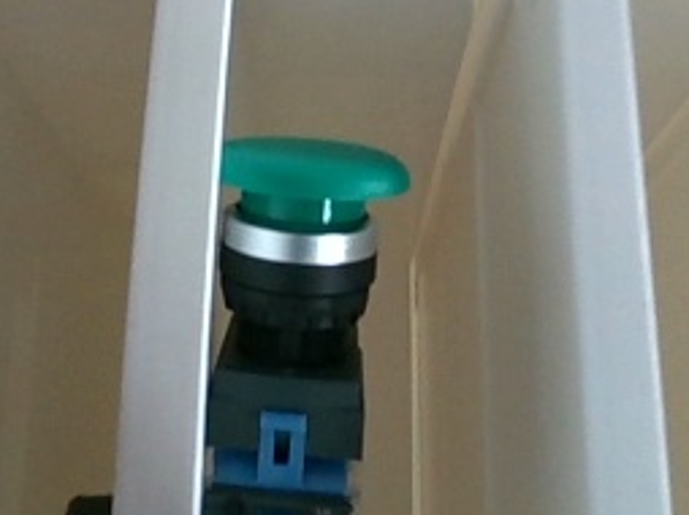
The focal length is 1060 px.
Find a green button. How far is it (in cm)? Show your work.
Location: (313, 188)
Edges: (311, 232), (318, 140)
Apparent span = √((318 − 311)² + (232 − 140)²) = 92 px
Actual span ≈ 1.7 cm
Distance from the camera = focal length × actual span / apparent span = 1060 × 1.7 / 92 = 19.6 cm
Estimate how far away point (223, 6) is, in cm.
17.3
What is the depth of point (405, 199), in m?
0.300
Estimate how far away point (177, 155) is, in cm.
16.6
